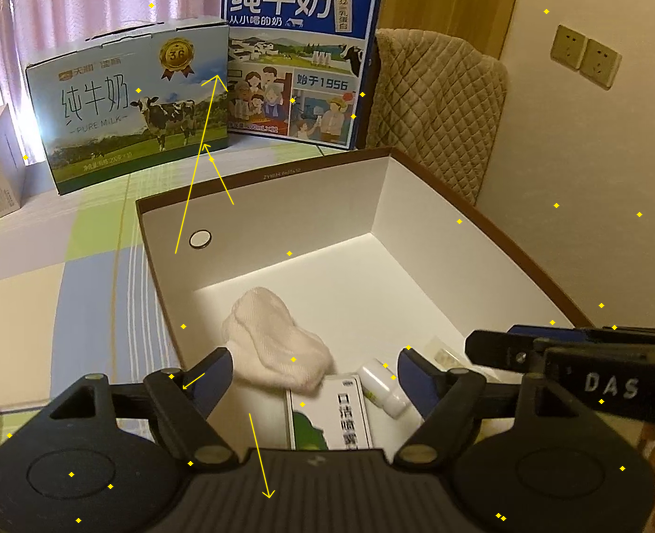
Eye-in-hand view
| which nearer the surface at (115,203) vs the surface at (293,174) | the surface at (293,174) |
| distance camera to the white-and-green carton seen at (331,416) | 22.4 centimeters |
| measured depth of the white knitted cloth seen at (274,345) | 23.0 centimeters |
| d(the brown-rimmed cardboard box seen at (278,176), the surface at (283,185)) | 1.0 centimeters |
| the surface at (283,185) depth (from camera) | 28.8 centimeters |
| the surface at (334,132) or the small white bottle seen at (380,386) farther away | the surface at (334,132) |
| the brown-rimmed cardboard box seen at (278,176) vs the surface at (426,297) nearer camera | the brown-rimmed cardboard box seen at (278,176) |
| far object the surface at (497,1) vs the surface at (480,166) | the surface at (480,166) |
